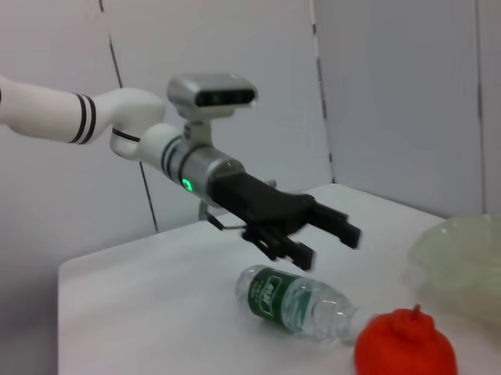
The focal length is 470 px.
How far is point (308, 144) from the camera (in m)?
1.04
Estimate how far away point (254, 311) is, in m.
0.54
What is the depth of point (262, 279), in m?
0.53
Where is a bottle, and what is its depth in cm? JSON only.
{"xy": [301, 300], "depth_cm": 49.3}
